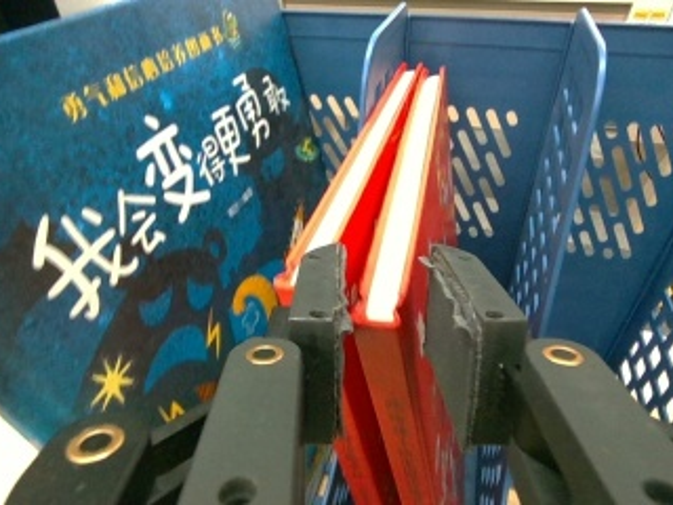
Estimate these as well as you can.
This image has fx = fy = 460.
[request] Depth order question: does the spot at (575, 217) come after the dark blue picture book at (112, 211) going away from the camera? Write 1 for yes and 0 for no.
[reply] 1
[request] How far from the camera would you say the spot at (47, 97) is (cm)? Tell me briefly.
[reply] Roughly 13.2 centimetres from the viewpoint.
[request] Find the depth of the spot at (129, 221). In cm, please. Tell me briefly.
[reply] The spot at (129, 221) sits about 15.9 centimetres away.
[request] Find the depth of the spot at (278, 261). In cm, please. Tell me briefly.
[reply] 25.2 centimetres, roughly.
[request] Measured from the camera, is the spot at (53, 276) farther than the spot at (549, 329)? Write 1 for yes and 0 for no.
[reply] 0
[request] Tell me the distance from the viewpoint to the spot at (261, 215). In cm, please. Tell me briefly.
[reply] Depth: 23.5 centimetres.
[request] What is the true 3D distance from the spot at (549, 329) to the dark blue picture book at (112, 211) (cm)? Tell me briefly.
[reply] Close to 29.5 centimetres.
